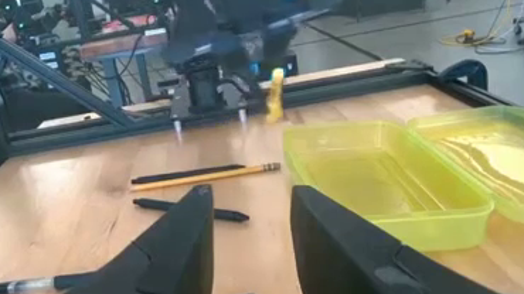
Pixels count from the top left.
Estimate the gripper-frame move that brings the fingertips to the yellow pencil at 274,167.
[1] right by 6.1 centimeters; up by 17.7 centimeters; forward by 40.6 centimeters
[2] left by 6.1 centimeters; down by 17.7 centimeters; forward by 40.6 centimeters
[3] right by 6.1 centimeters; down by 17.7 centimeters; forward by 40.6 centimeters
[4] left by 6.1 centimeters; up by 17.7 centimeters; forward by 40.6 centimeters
[3] right by 6.1 centimeters; down by 17.7 centimeters; forward by 40.6 centimeters
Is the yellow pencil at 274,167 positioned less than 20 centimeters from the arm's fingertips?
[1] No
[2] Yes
[1] No
